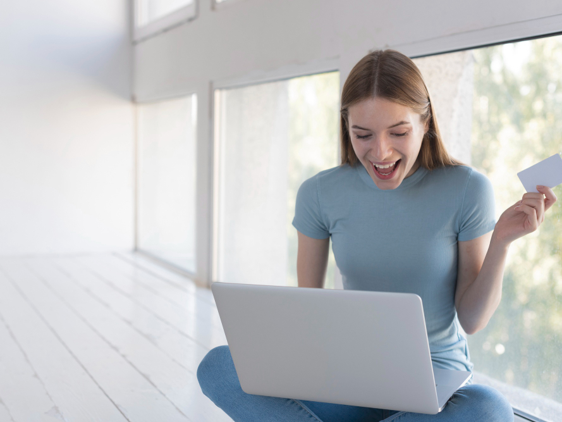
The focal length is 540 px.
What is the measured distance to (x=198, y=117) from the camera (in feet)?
11.8

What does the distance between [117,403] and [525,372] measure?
1.40 meters

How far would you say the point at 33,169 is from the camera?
15.0 feet

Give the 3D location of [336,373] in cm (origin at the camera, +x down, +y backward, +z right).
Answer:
(27, -91, 9)

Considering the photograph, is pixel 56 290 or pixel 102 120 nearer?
pixel 56 290

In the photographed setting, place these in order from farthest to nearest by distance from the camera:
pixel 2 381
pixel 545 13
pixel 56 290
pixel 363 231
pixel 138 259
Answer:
pixel 138 259, pixel 56 290, pixel 2 381, pixel 545 13, pixel 363 231

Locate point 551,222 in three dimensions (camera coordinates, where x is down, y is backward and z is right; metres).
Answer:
(0.04, -1.74, 0.88)

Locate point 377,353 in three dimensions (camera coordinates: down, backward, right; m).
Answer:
(0.23, -0.85, 0.15)

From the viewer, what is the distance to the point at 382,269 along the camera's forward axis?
1.25 metres

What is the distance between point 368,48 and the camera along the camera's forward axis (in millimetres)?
2243

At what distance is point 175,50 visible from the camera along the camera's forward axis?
3962 mm

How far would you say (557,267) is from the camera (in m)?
1.73

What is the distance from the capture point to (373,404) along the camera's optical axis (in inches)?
36.3

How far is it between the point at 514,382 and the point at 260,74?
1.99 m

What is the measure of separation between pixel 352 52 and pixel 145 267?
2589 millimetres

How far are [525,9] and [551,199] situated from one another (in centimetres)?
90

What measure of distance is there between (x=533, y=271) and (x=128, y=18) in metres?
4.21

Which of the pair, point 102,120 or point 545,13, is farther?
point 102,120

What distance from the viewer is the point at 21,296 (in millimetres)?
3221

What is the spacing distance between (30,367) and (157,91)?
2.69 meters

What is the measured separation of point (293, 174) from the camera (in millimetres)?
2888

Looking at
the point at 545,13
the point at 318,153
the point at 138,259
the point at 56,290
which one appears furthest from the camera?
the point at 138,259
